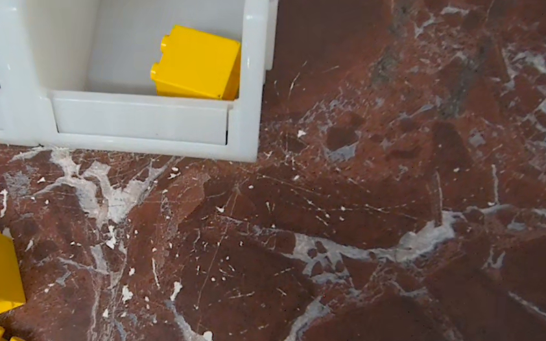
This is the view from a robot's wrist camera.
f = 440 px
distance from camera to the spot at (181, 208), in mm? 247 millimetres
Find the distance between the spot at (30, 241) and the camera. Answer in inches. 9.4 inches
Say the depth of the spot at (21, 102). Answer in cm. 21.3 centimetres
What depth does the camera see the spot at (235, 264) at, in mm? 238 millimetres
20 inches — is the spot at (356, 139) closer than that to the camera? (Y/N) Y
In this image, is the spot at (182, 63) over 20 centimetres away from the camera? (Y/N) Y
